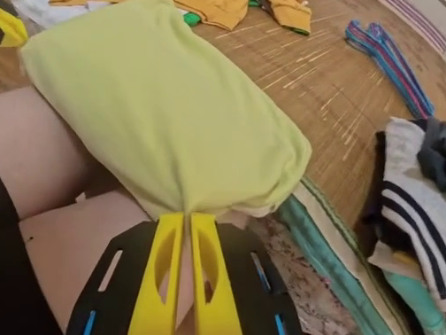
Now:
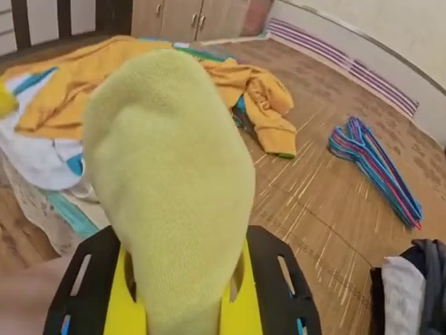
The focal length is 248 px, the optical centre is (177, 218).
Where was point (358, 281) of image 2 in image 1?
[363, 135]
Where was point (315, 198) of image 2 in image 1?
[325, 65]
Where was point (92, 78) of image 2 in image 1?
out of view
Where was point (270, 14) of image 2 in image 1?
out of view
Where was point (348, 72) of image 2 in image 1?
out of view
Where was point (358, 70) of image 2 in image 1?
out of view
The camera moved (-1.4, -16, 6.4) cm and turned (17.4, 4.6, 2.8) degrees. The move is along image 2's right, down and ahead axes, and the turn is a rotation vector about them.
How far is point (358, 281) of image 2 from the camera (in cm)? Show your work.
In image 1: (363, 135)
Lens distortion: too large to triangulate
Estimated depth ≈ 36.6 cm
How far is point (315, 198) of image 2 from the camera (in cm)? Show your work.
In image 1: (325, 65)
Lens distortion: too large to triangulate
Estimated depth ≈ 47.6 cm
